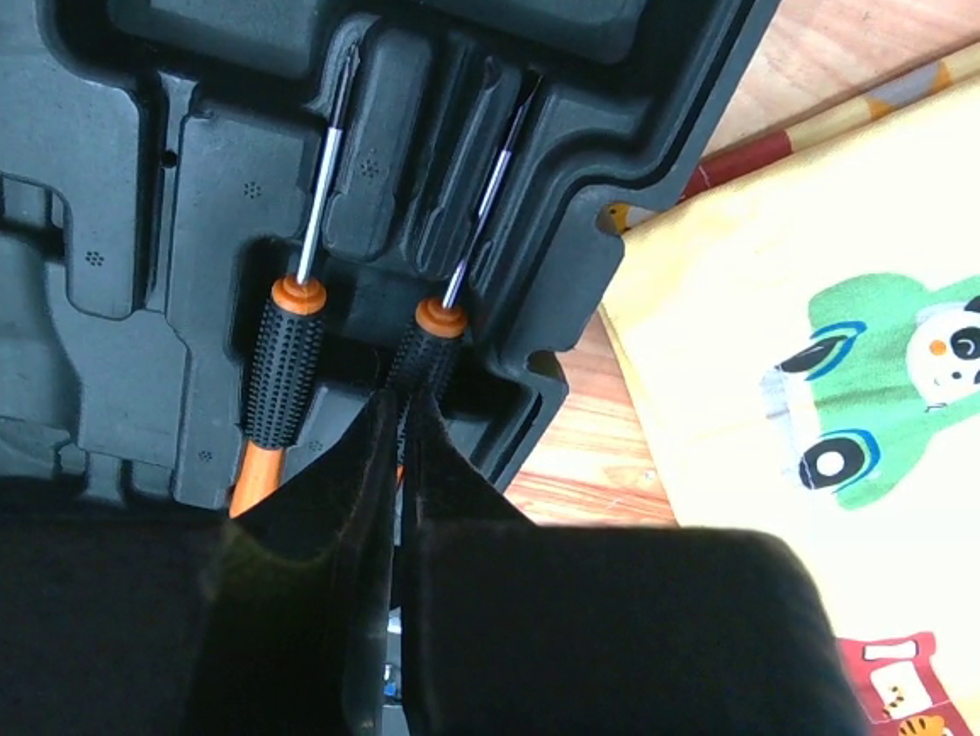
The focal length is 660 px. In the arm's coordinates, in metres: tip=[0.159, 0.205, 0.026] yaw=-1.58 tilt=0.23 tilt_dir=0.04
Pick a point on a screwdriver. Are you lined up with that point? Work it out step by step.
Screwdriver: at (430, 344)
Where the gripper would land: (404, 397)
Gap right in the image ≈ 0.006 m
Gap up in the image ≈ 0.021 m
Image right, in the arm's axes = (cos(yaw), sin(yaw)) = (cos(-1.58), sin(-1.58)) = (-0.009, -1.000)
Image up, in the arm's axes = (-sin(yaw), cos(yaw)) = (1.000, -0.009)
Move = gap right × image right + gap up × image up = 0.006 × (-0.009, -1.000) + 0.021 × (1.000, -0.009) = (0.021, -0.006) m
New position = tip + move = (0.159, 0.205) + (0.021, -0.006) = (0.180, 0.199) m
Length of the move = √(0.021² + (-0.006)²) = 0.022 m
Lined up (within 0.02 m)? 0.022 ≥ 0.02, so no
